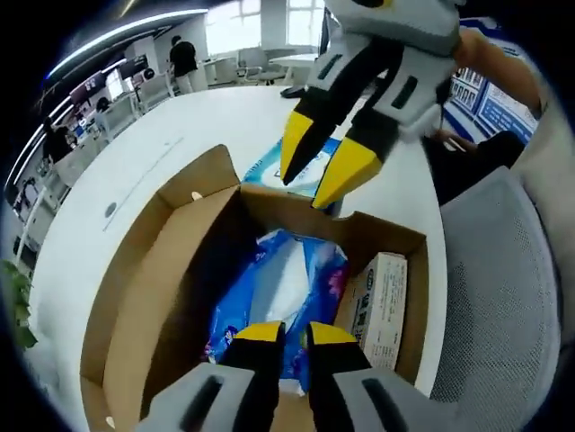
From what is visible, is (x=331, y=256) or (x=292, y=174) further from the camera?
(x=331, y=256)

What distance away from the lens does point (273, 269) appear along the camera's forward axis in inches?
5.85

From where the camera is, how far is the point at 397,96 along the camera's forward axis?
0.069m

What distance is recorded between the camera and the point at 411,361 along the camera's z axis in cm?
8.2

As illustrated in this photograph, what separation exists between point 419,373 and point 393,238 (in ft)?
0.532

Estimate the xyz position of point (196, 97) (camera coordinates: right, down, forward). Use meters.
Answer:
(-0.433, -0.594, 0.570)

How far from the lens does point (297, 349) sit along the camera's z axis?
113 millimetres

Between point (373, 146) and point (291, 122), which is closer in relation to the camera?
point (373, 146)

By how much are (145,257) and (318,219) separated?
21.7cm

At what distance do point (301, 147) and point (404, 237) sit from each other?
99 mm

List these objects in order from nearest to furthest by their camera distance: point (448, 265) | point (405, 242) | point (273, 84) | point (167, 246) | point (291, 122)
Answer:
point (291, 122)
point (405, 242)
point (167, 246)
point (448, 265)
point (273, 84)

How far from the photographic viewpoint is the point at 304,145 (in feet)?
0.360

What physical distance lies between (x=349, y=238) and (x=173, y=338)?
0.496 ft

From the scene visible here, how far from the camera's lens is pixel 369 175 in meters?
0.094

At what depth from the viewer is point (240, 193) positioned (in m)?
0.143

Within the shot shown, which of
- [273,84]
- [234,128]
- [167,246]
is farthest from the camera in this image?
[273,84]

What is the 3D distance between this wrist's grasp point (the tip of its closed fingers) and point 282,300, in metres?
0.014

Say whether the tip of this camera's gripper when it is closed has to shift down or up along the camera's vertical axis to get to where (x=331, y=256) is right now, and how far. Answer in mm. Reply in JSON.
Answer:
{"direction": "up", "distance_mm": 33}

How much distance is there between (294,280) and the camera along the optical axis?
0.142 m

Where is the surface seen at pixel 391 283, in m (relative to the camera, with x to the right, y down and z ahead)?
(0.072, 0.036, 0.127)

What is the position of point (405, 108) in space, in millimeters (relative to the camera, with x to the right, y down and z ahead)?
(56, -65, 69)

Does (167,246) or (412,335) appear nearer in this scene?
(412,335)

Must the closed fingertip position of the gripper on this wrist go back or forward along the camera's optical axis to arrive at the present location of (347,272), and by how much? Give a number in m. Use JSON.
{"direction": "forward", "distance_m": 0.042}

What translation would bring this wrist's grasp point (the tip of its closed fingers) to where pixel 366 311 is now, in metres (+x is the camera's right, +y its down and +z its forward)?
(0.055, 0.007, 0.003)

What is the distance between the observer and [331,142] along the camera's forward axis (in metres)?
0.275

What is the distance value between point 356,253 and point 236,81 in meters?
4.529
